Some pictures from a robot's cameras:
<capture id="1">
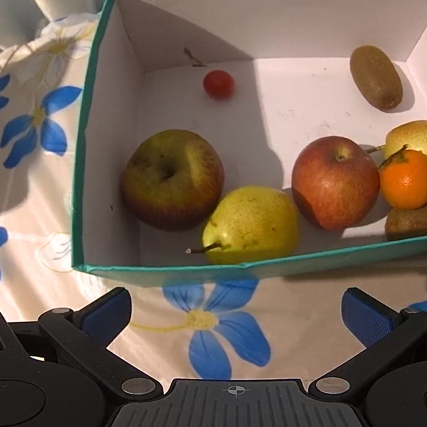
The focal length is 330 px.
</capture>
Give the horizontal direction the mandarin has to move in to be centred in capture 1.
left
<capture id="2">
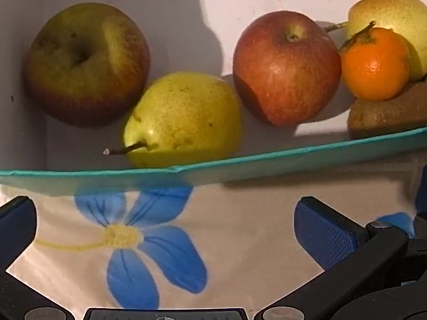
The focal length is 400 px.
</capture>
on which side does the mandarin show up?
right
